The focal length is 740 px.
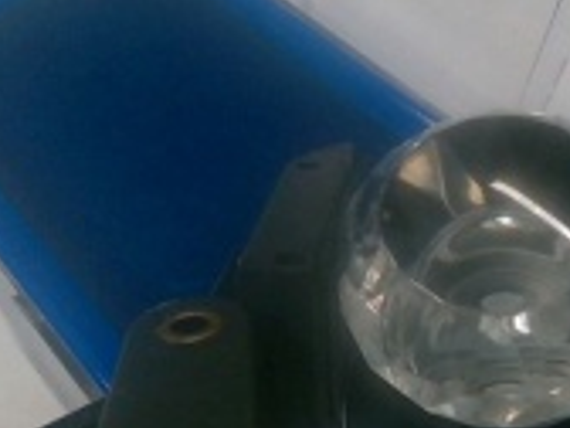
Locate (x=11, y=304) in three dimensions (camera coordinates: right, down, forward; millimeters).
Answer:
(-56, 19, 170)

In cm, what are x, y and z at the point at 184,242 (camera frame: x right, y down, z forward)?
(-1.9, 0.6, 15.2)

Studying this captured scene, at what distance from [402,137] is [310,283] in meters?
0.08

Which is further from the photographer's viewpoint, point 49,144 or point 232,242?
point 49,144

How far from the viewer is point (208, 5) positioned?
0.19 meters

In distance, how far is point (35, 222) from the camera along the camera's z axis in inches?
6.35

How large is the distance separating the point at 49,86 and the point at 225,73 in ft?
0.14

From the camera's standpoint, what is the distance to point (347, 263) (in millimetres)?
84

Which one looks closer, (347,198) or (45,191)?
(347,198)

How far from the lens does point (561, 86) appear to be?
0.17 metres

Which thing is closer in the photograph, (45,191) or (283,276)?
(283,276)

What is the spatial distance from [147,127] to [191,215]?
0.088 feet

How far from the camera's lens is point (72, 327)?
146 mm

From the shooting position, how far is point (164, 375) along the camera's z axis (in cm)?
6.8

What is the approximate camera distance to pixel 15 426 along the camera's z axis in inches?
6.08

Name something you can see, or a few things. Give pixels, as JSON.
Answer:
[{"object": "clear faceted knob", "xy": [507, 273]}]

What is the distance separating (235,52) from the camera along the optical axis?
17.6 centimetres

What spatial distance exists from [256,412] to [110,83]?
0.13 m
